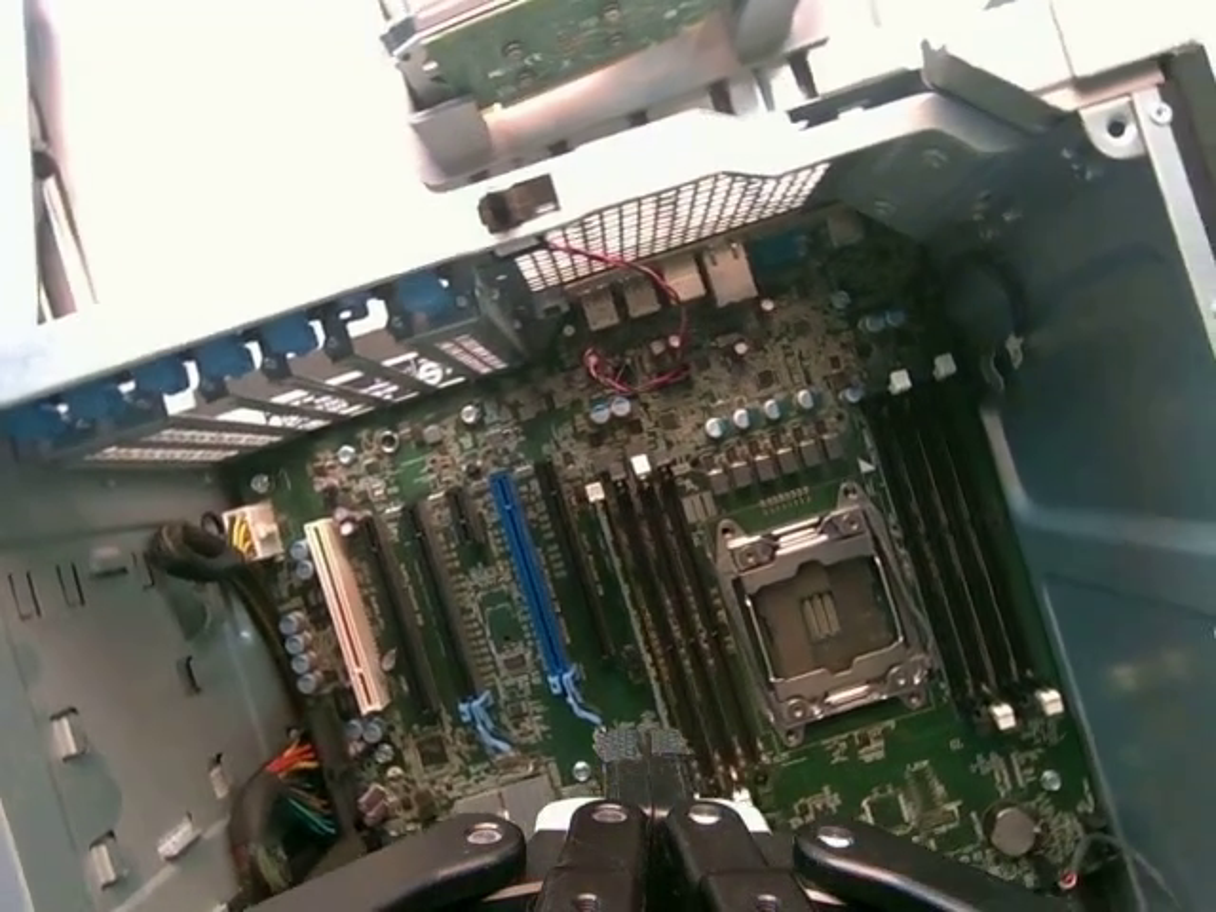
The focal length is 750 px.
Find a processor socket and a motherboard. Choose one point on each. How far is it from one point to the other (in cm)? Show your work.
Processor socket: pixel (825, 616), depth ≈ 32.9 cm
Motherboard: pixel (715, 531), depth ≈ 33.1 cm
Offset in the image plane ≈ 6.1 cm
Depth offset = 33.1 - 32.9 = 0.2 cm
Distance = sqrt(offset in the image plane^2 + depth offset^2) = sqrt(6.1^2 + 0.2^2) = 6.1 cm
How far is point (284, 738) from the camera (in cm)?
32.4
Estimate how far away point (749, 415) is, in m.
0.325
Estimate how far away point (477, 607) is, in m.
0.335
